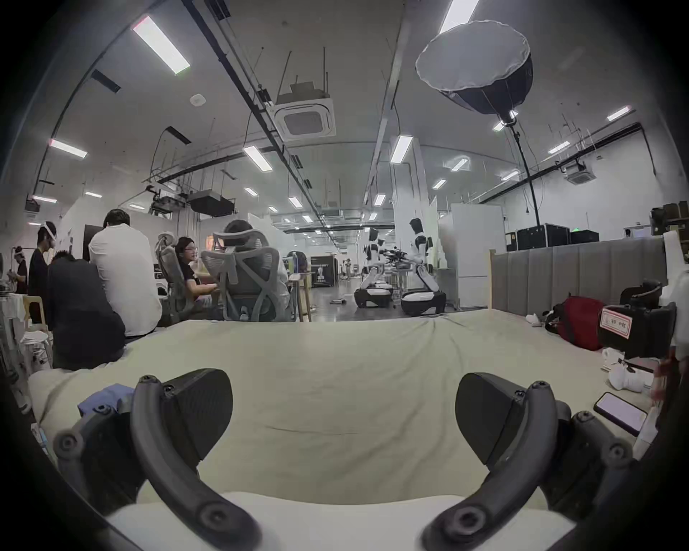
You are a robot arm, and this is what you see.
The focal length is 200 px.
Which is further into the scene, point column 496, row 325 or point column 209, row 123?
point column 209, row 123

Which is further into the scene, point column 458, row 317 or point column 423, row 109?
point column 423, row 109

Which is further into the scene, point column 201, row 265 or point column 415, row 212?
point column 415, row 212

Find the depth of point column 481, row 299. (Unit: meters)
2.86

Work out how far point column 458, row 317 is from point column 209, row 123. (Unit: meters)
6.60

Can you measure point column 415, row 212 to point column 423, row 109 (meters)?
3.06

